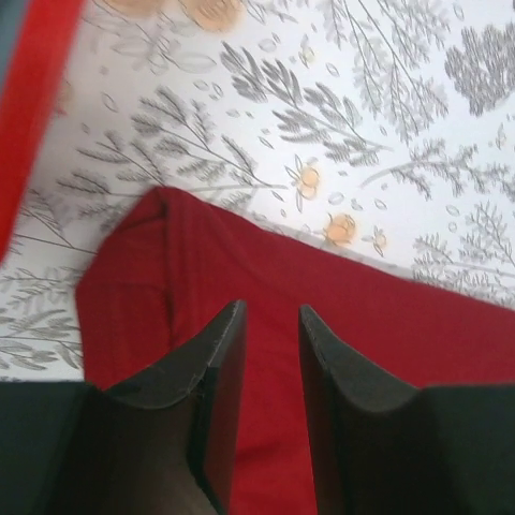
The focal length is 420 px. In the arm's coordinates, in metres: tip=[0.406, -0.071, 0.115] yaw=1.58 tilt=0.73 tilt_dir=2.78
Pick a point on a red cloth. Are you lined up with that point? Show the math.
Red cloth: pixel (181, 256)
Spot straight below the gripper: (221, 262)
Gap right in the picture ≈ -0.022 m
Gap up in the picture ≈ 0.005 m
Picture right, in the arm's axes = (cos(yaw), sin(yaw)) = (cos(1.58), sin(1.58)) = (-0.009, 1.000)
Picture up, in the arm's axes = (-sin(yaw), cos(yaw)) = (-1.000, -0.009)
Move = gap right × picture right + gap up × picture up = -0.022 × (-0.009, 1.000) + 0.005 × (-1.000, -0.009) = (-0.005, -0.022) m
New position = tip + move = (0.406, -0.071) + (-0.005, -0.022) = (0.401, -0.093) m
Length of the move = √((-0.005)² + (-0.022)²) = 0.023 m
Lined up (within 0.02 m)? 0.023 ≥ 0.02, so no
